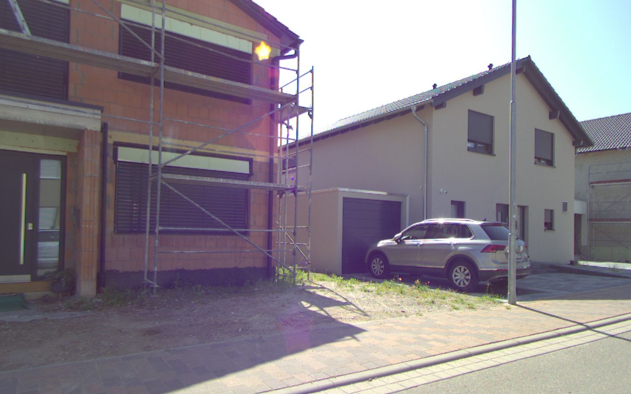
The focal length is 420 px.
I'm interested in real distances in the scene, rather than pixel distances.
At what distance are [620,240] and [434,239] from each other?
1947 centimetres

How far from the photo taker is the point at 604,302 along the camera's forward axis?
817 centimetres

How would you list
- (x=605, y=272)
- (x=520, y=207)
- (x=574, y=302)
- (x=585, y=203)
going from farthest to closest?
1. (x=585, y=203)
2. (x=520, y=207)
3. (x=605, y=272)
4. (x=574, y=302)

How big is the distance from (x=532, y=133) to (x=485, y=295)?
11.6 meters

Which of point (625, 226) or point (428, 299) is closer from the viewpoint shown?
point (428, 299)

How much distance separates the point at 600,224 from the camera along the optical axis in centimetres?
2415

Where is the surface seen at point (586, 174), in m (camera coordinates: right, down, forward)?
(16.41, -1.24, 24.91)

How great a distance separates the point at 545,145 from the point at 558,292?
34.8 ft

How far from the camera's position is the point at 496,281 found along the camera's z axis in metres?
10.6

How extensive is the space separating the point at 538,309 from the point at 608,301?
2261mm

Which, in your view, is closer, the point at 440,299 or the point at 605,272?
the point at 440,299

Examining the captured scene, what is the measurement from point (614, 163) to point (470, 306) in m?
22.3

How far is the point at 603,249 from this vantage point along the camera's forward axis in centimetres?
2394

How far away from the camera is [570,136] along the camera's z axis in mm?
19209

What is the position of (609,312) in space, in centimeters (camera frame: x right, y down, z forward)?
(534, 195, 736)

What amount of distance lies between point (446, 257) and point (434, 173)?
176 inches

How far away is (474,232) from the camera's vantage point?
9686 millimetres

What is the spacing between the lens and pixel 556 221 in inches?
721

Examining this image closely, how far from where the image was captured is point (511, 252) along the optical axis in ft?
31.5

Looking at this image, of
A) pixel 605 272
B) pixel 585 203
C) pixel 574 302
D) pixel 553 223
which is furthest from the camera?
pixel 585 203

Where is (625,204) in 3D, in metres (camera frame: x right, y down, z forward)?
(17.52, 0.46, 23.32)

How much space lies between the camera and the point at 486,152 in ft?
51.1

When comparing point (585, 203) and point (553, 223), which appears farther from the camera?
point (585, 203)
